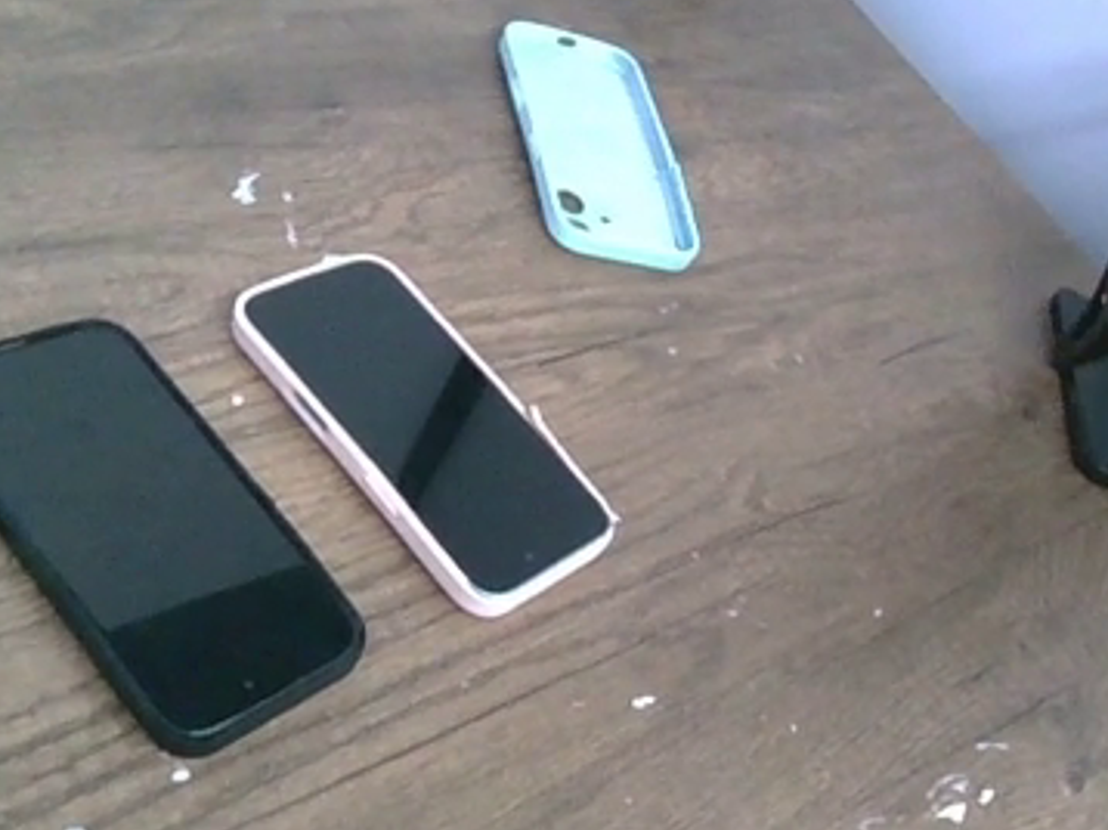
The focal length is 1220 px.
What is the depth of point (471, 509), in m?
0.43
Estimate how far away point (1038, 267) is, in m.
0.71
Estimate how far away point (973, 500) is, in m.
0.56
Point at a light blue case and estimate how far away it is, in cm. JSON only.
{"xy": [595, 137], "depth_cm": 59.0}
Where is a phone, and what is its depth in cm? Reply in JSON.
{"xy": [147, 537], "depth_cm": 37.0}
